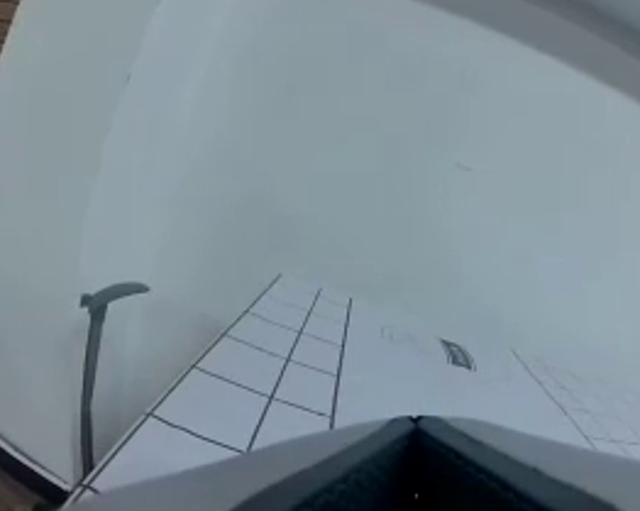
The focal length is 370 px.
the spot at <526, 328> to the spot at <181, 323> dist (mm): 742
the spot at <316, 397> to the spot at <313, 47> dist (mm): 640
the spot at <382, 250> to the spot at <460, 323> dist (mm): 216
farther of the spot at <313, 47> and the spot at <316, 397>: spot at <313, 47>
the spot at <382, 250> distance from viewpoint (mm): 703
